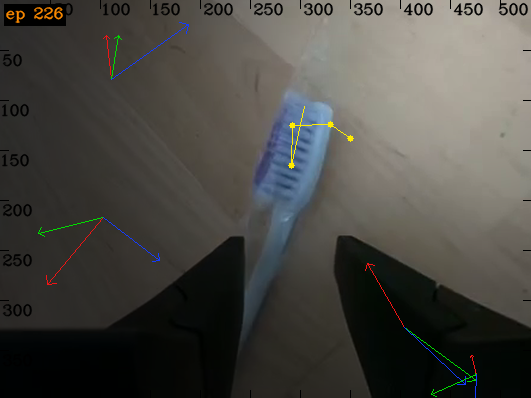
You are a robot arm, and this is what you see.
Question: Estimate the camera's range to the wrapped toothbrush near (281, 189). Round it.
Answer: The distance from the camera to the wrapped toothbrush near (281, 189) comes out to 4 inches.

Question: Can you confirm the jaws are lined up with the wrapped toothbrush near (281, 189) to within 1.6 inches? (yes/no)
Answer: Yes

